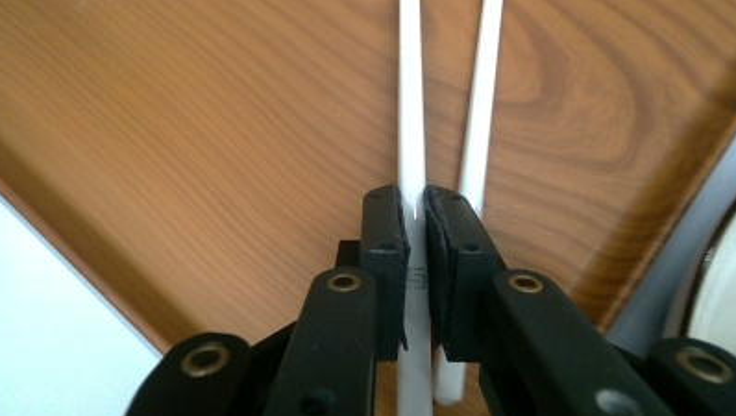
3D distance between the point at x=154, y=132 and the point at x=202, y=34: 0.04m.
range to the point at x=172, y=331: 0.11m.
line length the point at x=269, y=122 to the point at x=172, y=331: 0.06m.
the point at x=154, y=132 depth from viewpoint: 0.12m.
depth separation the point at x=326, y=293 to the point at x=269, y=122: 0.06m.
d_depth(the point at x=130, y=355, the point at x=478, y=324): 0.04m.
